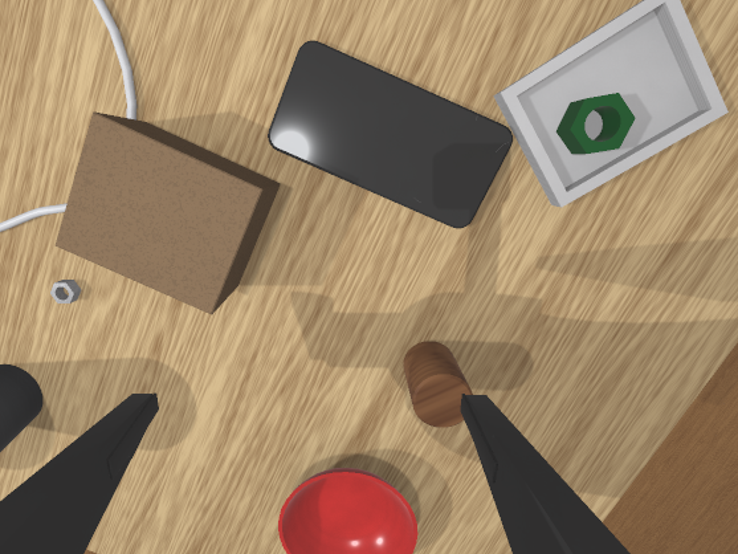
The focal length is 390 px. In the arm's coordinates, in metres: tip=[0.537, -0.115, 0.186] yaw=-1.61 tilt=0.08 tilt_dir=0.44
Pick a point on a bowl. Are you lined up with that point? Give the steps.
Bowl: pixel (347, 521)
Where the gripper would land: (332, 267)
Error right in the picture ~ 0.011 m
Error up in the picture ~ -0.218 m
Picture right, in the arm's axes = (cos(yaw), sin(yaw)) = (cos(-1.61), sin(-1.61)) = (-0.039, -0.999)
Picture up, in the arm's axes = (-sin(yaw), cos(yaw)) = (0.999, -0.039)
Move = error right * picture right + error up * picture up = 0.011 * (-0.039, -0.999) + (-0.218) * (0.999, -0.039) = (-0.218, -0.002) m
Goal = tip + move = (0.537, -0.115) + (-0.218, -0.002) = (0.319, -0.117) m
Distance to move = sqrt((-0.218)**2 + (-0.002)**2) = 0.218 m
Lined up (within 0.02 m)? 0.218 >= 0.02, so no
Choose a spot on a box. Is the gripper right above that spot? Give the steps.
Box: pixel (164, 211)
Where the gripper would land: (332, 267)
Error right in the picture ~ -0.091 m
Error up in the picture ~ 0.048 m
Picture right, in the arm's axes = (cos(yaw), sin(yaw)) = (cos(-1.61), sin(-1.61)) = (-0.039, -0.999)
Picture up, in the arm's axes = (-sin(yaw), cos(yaw)) = (0.999, -0.039)
Move = error right * picture right + error up * picture up = -0.091 * (-0.039, -0.999) + 0.048 * (0.999, -0.039) = (0.052, 0.089) m
Goal = tip + move = (0.537, -0.115) + (0.052, 0.089) = (0.589, -0.026) m
Distance to move = sqrt(0.052**2 + 0.089**2) = 0.103 m
Lined up (within 0.02 m)? 0.103 >= 0.02, so no
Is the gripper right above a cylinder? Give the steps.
Cylinder: pixel (435, 383)
Where the gripper would land: (332, 267)
Error right in the picture ~ 0.066 m
Error up in the picture ~ -0.060 m
Picture right, in the arm's axes = (cos(yaw), sin(yaw)) = (cos(-1.61), sin(-1.61)) = (-0.039, -0.999)
Picture up, in the arm's axes = (-sin(yaw), cos(yaw)) = (0.999, -0.039)
Move = error right * picture right + error up * picture up = 0.066 * (-0.039, -0.999) + (-0.060) * (0.999, -0.039) = (-0.063, -0.064) m
Goal = tip + move = (0.537, -0.115) + (-0.063, -0.064) = (0.474, -0.179) m
Distance to move = sqrt((-0.063)**2 + (-0.064)**2) = 0.090 m
Lined up (within 0.02 m)? 0.090 >= 0.02, so no
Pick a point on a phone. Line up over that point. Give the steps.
Phone: pixel (387, 135)
Where the gripper would land: (332, 267)
Error right in the picture ~ 0.036 m
Error up in the picture ~ 0.090 m
Picture right, in the arm's axes = (cos(yaw), sin(yaw)) = (cos(-1.61), sin(-1.61)) = (-0.039, -0.999)
Picture up, in the arm's axes = (-sin(yaw), cos(yaw)) = (0.999, -0.039)
Move = error right * picture right + error up * picture up = 0.036 * (-0.039, -0.999) + 0.090 * (0.999, -0.039) = (0.089, -0.039) m
Goal = tip + move = (0.537, -0.115) + (0.089, -0.039) = (0.626, -0.154) m
Distance to move = sqrt(0.089**2 + (-0.039)**2) = 0.097 m
Lined up before the move (within 0.02 m)? 0.097 >= 0.02, so no
